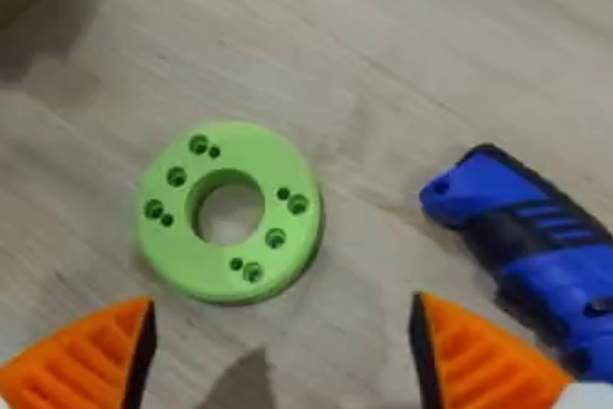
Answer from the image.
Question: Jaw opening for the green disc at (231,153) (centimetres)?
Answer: It measures about 8.9 cm.

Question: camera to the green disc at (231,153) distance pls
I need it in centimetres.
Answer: I'd say 32.5 cm.

